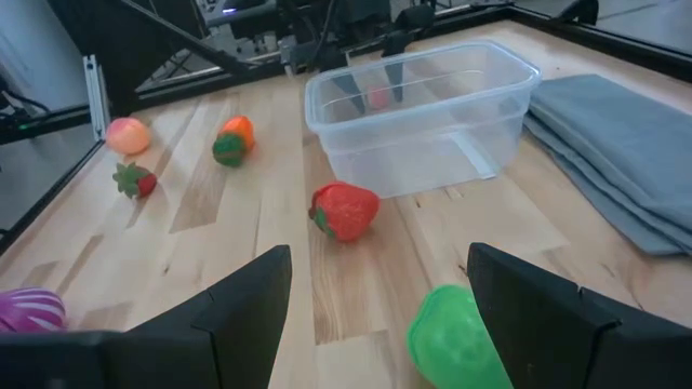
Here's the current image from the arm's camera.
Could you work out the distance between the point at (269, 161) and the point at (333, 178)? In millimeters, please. 94
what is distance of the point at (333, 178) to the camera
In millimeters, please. 345
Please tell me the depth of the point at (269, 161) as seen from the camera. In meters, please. 0.398
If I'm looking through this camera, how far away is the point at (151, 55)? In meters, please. 0.635
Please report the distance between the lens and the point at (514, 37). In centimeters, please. 56.6
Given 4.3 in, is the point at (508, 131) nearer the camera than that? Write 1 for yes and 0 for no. 0
